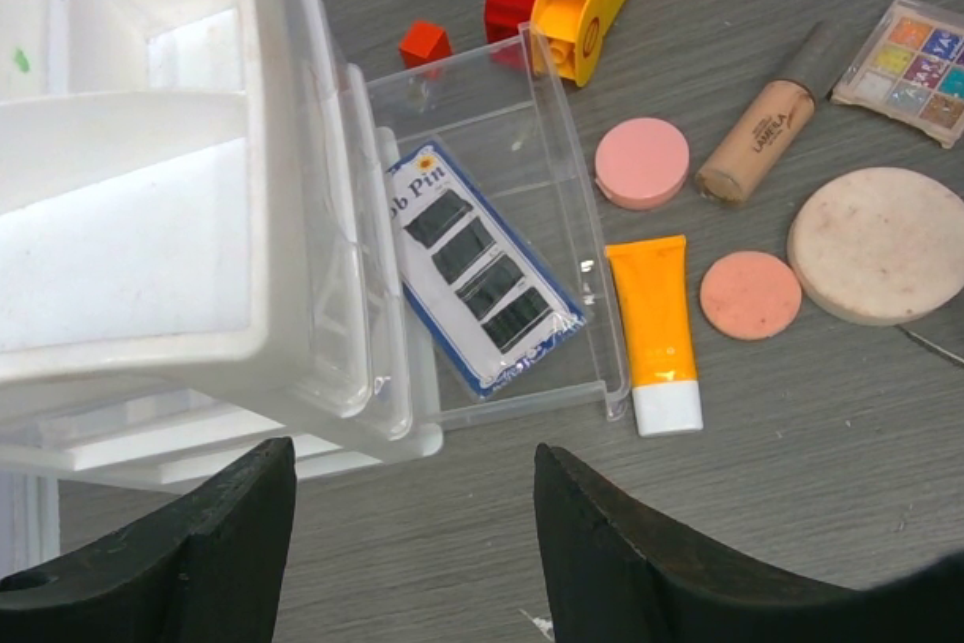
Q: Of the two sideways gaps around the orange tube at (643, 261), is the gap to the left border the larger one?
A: Yes
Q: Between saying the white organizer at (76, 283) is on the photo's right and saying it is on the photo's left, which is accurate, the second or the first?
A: The second
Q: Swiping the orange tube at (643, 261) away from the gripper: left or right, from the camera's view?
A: Right
